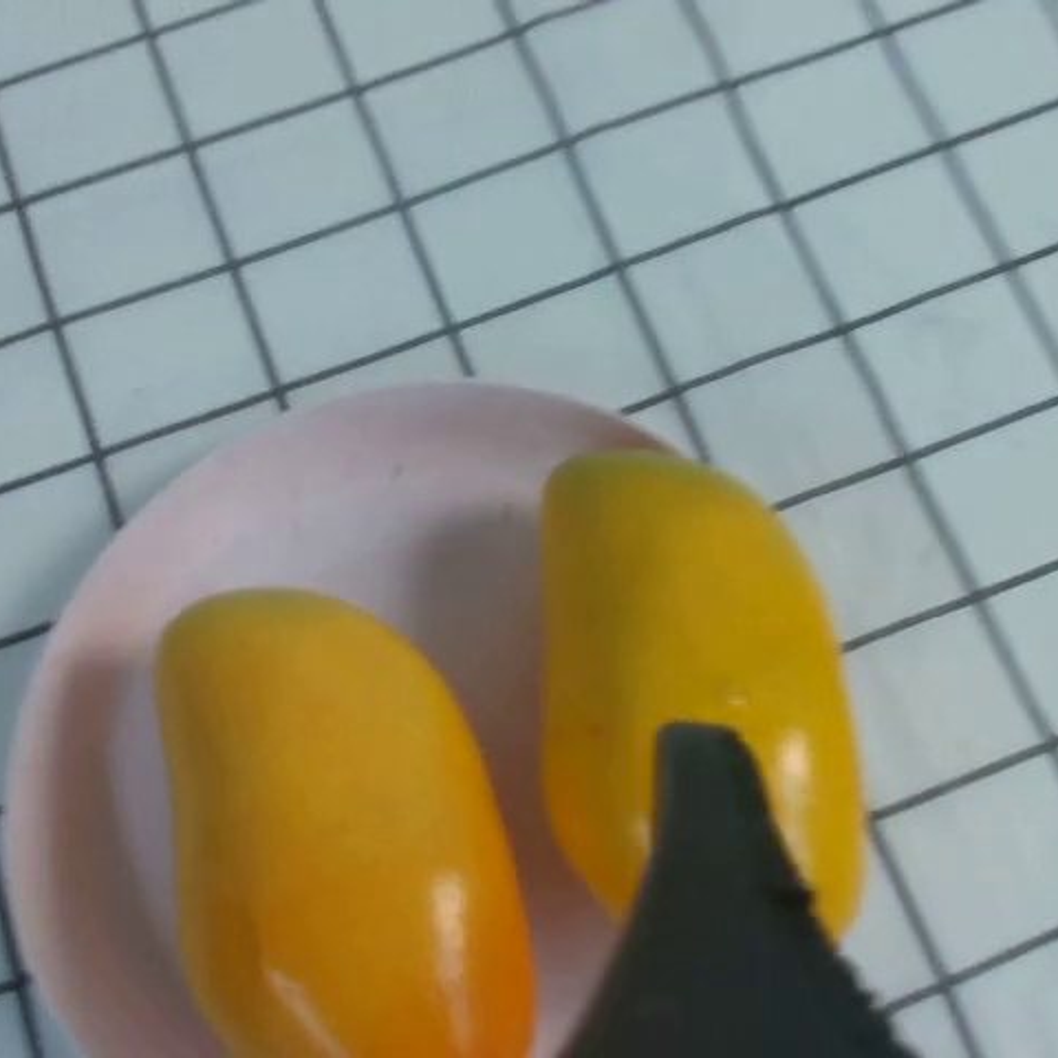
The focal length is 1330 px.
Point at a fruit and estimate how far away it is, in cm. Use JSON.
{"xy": [351, 920], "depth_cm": 25.2}
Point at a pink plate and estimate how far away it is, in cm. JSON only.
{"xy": [391, 501], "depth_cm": 34.0}
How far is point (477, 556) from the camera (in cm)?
33.6
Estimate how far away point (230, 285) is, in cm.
36.4
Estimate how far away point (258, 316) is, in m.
0.361
